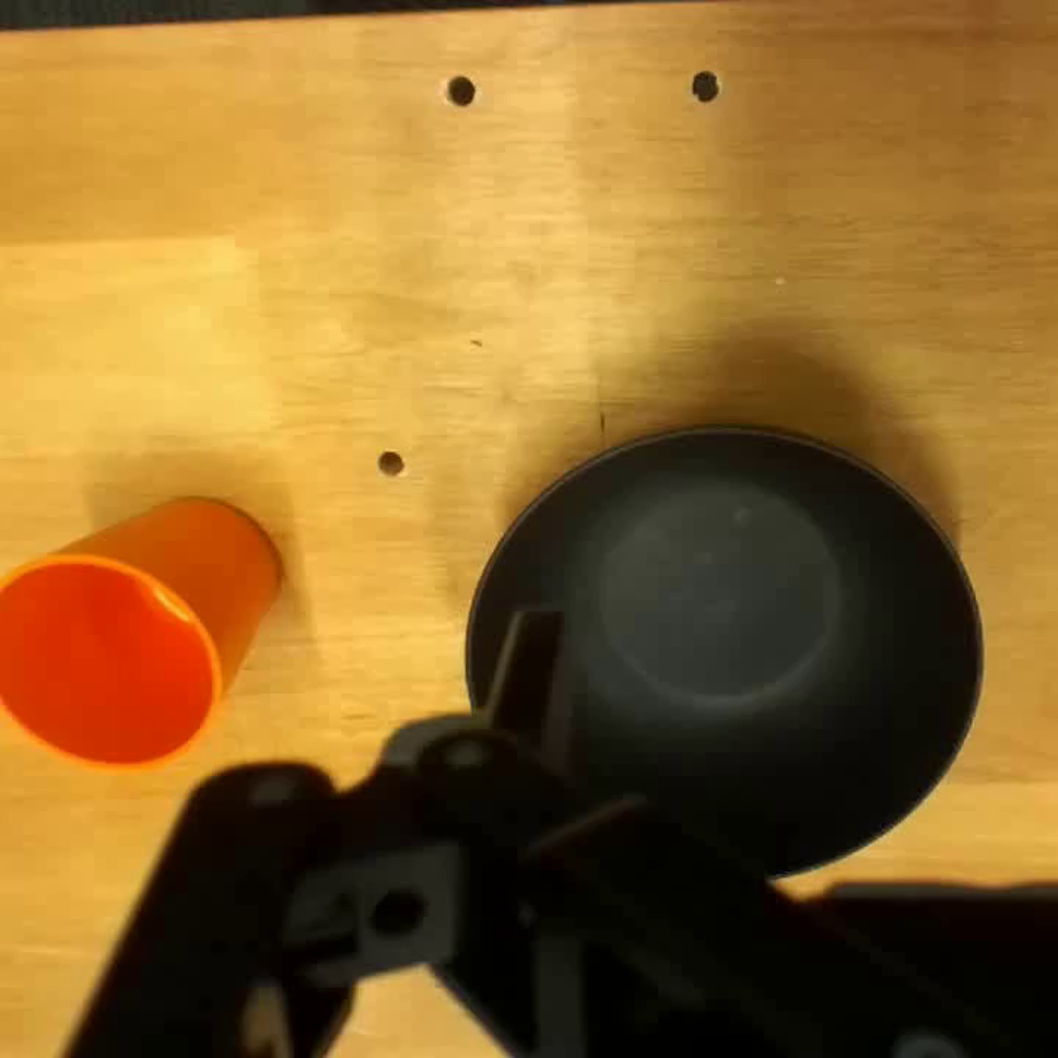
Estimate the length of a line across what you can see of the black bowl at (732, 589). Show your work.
Real size: about 16.2 cm
Edges: (512, 526), (964, 739)
Size in the image = sqrt((964 - 512)^2 + (739 - 526)^2) = 500 px
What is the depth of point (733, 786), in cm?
41.7
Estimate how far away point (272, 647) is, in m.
0.43
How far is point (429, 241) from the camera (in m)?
0.37
